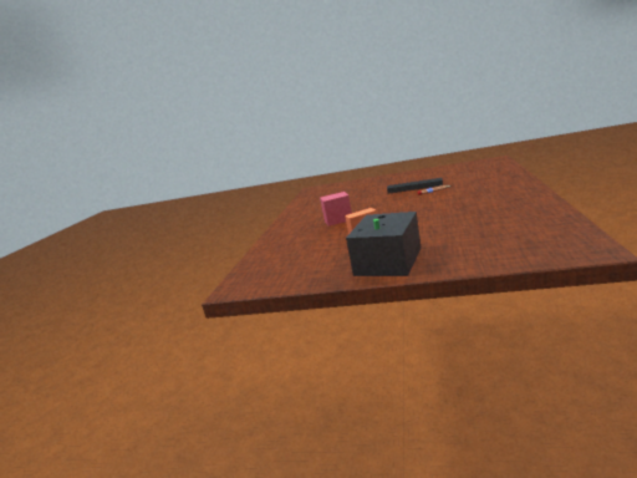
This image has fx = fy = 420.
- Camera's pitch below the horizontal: 19°
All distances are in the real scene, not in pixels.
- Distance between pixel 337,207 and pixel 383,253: 32.8 cm
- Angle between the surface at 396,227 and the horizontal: 0°
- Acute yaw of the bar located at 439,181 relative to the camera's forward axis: 74°
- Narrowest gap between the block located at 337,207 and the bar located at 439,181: 17.4 cm
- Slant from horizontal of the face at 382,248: 90°
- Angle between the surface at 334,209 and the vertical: 0°
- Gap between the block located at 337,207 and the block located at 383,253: 20.5 cm
